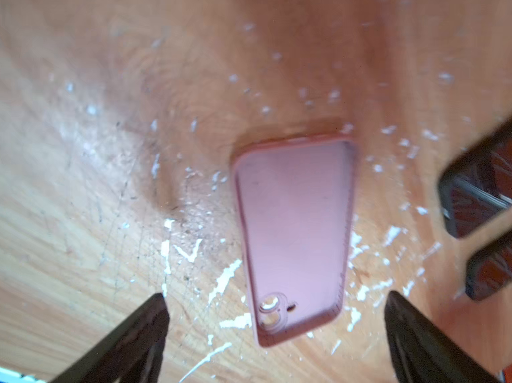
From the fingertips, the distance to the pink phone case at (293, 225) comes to 5.8cm.
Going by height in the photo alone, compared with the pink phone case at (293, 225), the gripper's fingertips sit lower.
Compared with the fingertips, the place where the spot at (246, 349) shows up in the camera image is lower.
